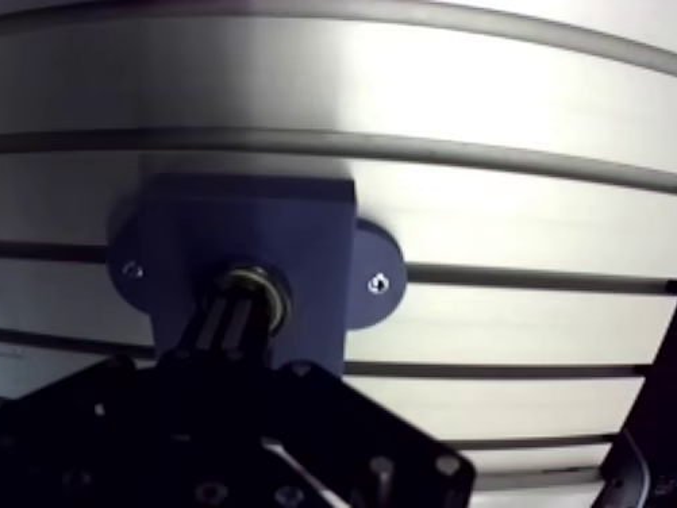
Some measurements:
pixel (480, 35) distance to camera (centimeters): 16.4
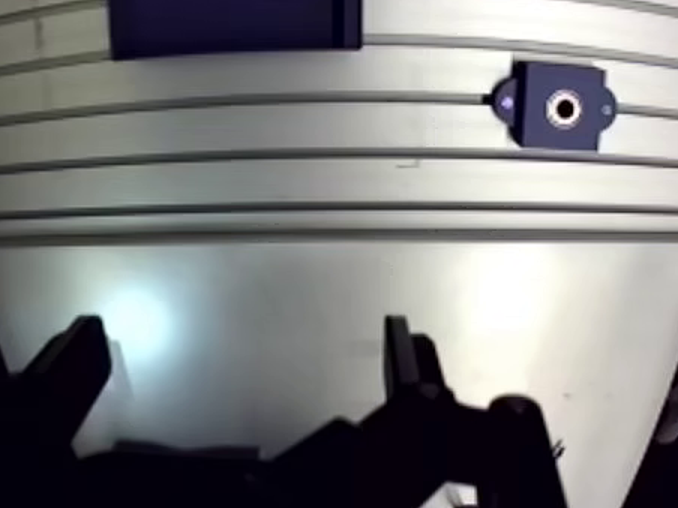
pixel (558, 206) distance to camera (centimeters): 52.3
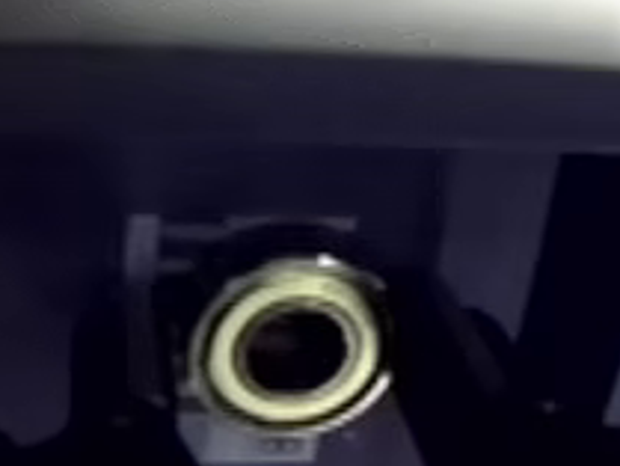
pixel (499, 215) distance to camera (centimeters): 18.4
